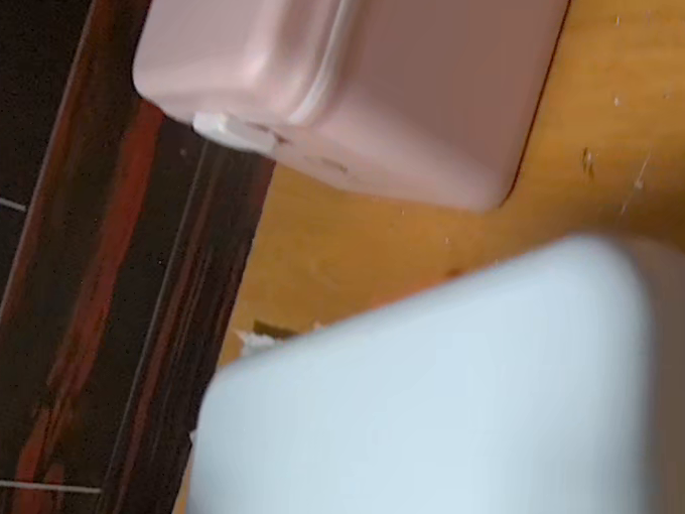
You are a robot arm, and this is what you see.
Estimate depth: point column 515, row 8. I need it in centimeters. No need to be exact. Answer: Somewhere near 39 centimeters.
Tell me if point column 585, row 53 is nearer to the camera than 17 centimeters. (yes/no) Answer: no
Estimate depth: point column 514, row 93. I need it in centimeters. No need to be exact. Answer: 40 centimeters.
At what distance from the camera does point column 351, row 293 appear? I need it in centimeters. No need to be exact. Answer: Approximately 54 centimeters.
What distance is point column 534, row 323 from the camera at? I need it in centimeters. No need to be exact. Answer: Close to 14 centimeters.
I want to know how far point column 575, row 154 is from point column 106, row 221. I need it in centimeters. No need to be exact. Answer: Estimated: 51 centimeters.
